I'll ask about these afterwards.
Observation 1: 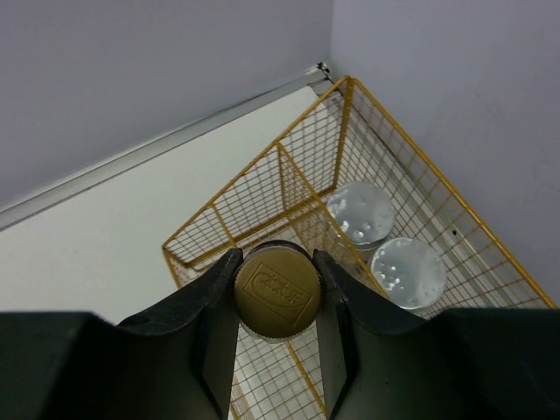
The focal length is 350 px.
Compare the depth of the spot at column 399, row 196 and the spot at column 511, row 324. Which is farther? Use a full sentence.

Of the spot at column 399, row 196 and the spot at column 511, row 324, the more distant from the viewpoint is the spot at column 399, row 196.

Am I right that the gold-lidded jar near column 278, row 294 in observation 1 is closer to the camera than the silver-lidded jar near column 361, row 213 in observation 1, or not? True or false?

True

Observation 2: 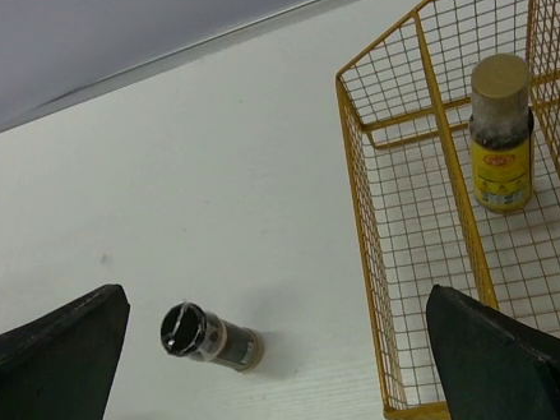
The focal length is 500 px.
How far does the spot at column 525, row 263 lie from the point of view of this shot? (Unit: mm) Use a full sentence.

The estimated depth of the spot at column 525, row 263 from the camera is 390 millimetres.

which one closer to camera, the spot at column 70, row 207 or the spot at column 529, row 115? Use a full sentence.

Comparing the spot at column 70, row 207 and the spot at column 529, row 115, the smaller distance from the camera belongs to the spot at column 529, row 115.

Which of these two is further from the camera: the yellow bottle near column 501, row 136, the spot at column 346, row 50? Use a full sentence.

Of the pair the yellow bottle near column 501, row 136 and the spot at column 346, row 50, the one farther out is the spot at column 346, row 50.

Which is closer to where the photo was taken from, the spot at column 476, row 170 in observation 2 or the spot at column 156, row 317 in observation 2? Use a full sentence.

Between the spot at column 476, row 170 in observation 2 and the spot at column 156, row 317 in observation 2, the one that comes first in depth is the spot at column 476, row 170 in observation 2.

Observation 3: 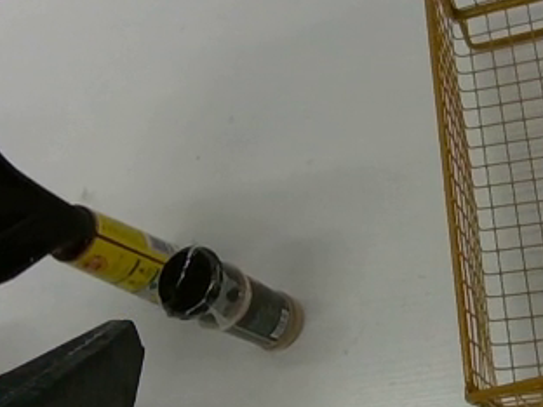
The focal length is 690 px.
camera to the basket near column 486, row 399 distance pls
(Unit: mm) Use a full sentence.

The basket near column 486, row 399 has a depth from the camera of 264 millimetres.

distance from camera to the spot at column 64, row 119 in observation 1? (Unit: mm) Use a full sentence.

Relative to the camera, the spot at column 64, row 119 in observation 1 sits at a depth of 462 millimetres.

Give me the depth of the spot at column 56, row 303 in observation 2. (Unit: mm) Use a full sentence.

The distance between the lens and the spot at column 56, row 303 in observation 2 is 580 millimetres.

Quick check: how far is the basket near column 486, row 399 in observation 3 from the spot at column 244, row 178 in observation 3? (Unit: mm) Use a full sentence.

The vector from the basket near column 486, row 399 in observation 3 to the spot at column 244, row 178 in observation 3 has a length of 289 millimetres.

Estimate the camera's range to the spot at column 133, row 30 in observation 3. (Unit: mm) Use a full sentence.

The spot at column 133, row 30 in observation 3 has a depth from the camera of 640 millimetres.

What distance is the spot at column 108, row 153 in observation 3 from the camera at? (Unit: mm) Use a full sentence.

Looking through the camera, the spot at column 108, row 153 in observation 3 is about 592 millimetres away.

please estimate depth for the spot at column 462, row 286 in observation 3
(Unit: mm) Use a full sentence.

The picture puts the spot at column 462, row 286 in observation 3 at a depth of 290 millimetres.

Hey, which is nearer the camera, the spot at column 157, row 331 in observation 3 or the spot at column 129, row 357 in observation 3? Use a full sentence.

In the comparison between the spot at column 157, row 331 in observation 3 and the spot at column 129, row 357 in observation 3, the closer to the camera is the spot at column 129, row 357 in observation 3.

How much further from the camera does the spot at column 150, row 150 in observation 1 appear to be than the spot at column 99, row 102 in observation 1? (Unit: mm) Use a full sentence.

The offset in depth of the spot at column 150, row 150 in observation 1 relative to the spot at column 99, row 102 in observation 1 is 94 millimetres.

